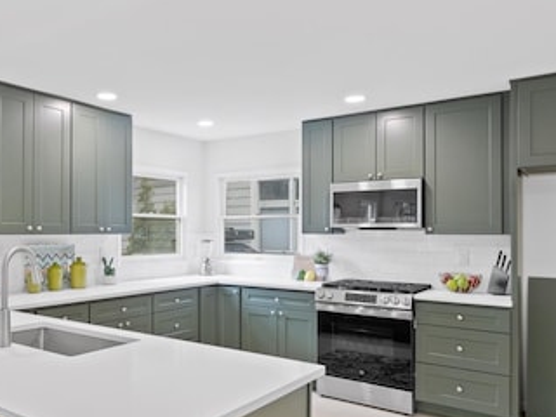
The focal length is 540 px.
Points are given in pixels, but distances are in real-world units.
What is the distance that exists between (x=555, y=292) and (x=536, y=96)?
1405mm

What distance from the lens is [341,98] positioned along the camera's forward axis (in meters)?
4.33

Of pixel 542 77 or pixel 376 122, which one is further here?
pixel 376 122

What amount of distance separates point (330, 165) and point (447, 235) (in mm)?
1115

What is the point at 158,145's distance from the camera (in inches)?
217

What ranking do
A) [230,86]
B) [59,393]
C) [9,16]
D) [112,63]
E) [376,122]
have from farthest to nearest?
[376,122]
[230,86]
[112,63]
[9,16]
[59,393]

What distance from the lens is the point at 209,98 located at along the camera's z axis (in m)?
4.16

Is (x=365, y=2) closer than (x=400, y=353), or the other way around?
(x=365, y=2)

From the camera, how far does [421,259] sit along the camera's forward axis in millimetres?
4908

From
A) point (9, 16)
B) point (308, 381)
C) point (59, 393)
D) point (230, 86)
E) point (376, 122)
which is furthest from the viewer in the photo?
point (376, 122)

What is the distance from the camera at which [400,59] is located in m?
3.43

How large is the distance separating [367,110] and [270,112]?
81cm

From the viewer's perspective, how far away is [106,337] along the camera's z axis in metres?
2.28

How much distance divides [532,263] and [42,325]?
3568 millimetres

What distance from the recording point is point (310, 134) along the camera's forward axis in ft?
16.7

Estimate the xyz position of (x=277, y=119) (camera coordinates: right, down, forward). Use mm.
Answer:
(-40, -815, 5029)

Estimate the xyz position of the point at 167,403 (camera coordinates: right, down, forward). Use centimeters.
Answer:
(-31, 54, 144)

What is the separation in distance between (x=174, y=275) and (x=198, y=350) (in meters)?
3.57

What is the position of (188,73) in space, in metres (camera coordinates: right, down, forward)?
(-0.60, -0.89, 3.53)

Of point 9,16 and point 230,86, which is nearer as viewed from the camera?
point 9,16

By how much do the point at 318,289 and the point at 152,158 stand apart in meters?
2.15

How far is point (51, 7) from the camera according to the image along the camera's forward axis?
2.40 metres

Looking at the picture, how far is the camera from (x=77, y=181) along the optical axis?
161 inches
